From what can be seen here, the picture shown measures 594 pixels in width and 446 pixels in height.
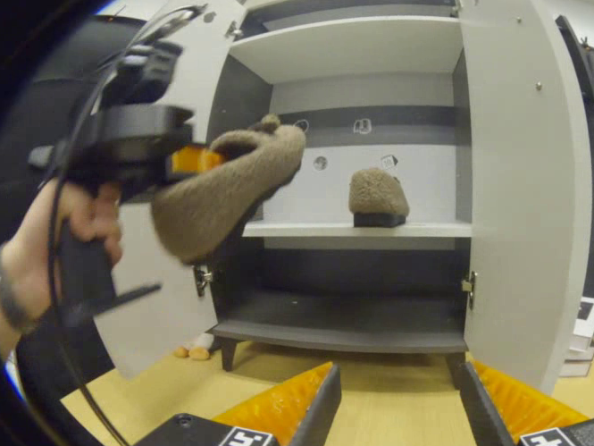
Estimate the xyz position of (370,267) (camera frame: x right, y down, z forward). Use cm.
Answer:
(17.0, 11.9, 64.7)

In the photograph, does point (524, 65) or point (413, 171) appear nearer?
point (524, 65)

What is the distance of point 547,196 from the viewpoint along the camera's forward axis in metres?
0.137

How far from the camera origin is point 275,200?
0.761 metres

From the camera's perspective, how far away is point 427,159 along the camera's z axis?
0.600 m

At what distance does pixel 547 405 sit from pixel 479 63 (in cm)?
41.1

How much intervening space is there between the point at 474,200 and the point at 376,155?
1.183 feet

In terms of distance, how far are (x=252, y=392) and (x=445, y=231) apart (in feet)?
1.514

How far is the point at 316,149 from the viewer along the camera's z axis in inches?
27.83

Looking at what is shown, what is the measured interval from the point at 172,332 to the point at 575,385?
2.324 feet

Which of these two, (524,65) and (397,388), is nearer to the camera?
(524,65)

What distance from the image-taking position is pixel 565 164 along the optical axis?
0.369 feet

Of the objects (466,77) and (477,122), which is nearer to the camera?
(477,122)

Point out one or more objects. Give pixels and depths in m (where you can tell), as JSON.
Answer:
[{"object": "fuzzy brown shoe", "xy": [228, 190]}, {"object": "open shoe cabinet", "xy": [353, 43], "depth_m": 0.502}]

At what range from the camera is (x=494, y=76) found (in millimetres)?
222

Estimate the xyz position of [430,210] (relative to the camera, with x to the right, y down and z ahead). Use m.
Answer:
(0.304, -0.037, 0.605)

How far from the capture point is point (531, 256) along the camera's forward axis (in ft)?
0.522

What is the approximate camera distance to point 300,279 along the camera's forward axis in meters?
0.715
